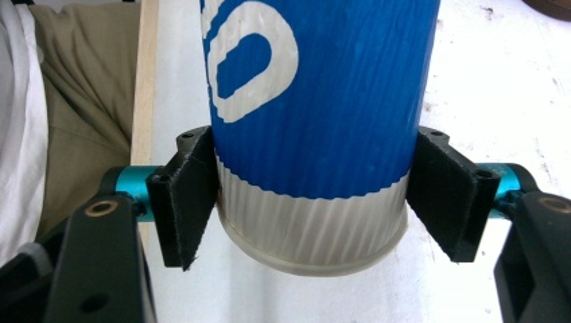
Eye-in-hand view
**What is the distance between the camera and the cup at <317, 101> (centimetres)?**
About 6.8 centimetres.

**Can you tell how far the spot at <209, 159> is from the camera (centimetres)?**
Approximately 9.6 centimetres.

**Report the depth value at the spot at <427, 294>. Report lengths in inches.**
It's 6.6 inches away.

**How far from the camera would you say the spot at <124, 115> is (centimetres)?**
The spot at <124, 115> sits about 29.0 centimetres away.

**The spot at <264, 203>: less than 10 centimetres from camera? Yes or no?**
Yes.

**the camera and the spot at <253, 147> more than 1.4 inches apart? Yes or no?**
Yes.

